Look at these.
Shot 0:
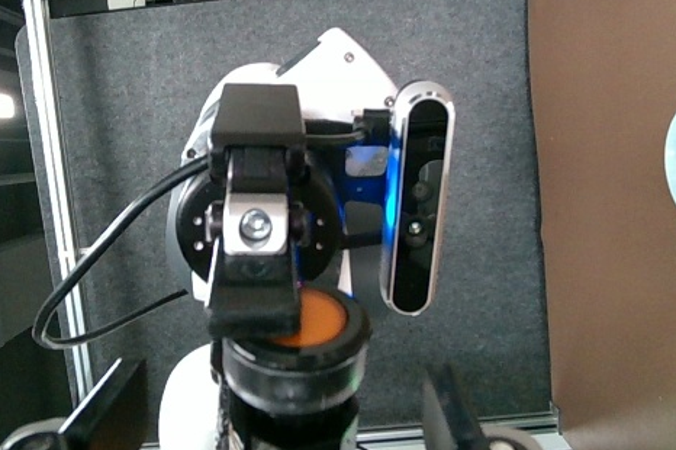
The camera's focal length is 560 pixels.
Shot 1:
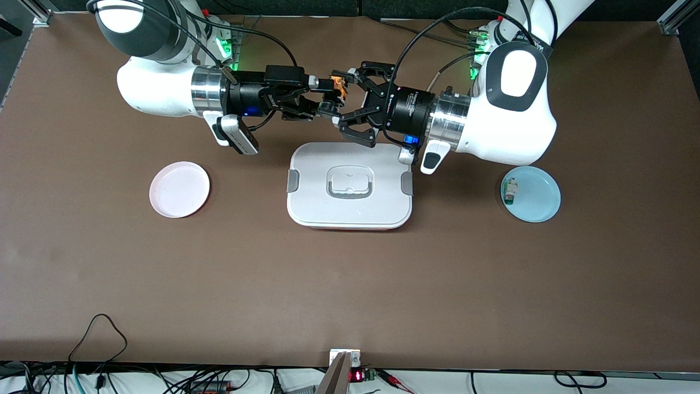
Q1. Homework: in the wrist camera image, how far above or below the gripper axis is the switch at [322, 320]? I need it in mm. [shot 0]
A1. 24 mm up

